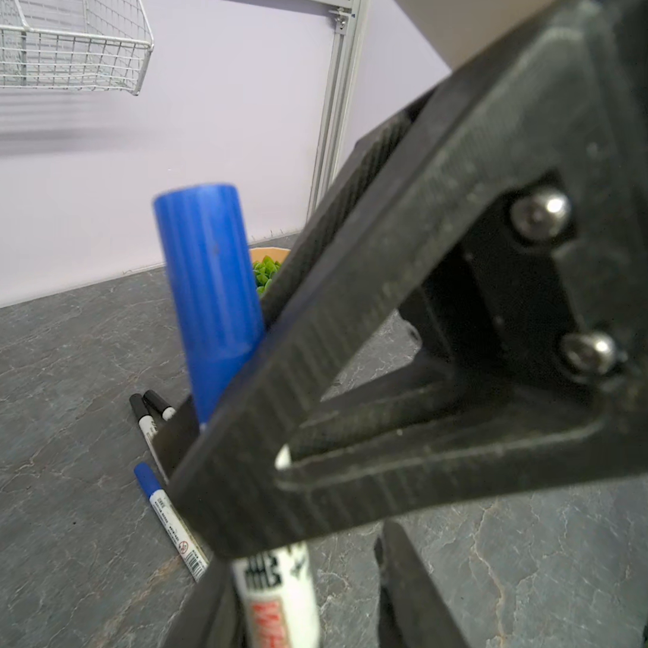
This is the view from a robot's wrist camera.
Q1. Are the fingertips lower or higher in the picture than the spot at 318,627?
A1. higher

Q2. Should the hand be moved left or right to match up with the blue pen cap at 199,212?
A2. left

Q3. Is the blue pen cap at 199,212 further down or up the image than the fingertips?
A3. up

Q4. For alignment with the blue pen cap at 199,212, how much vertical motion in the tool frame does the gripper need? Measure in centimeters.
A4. 7.4 up

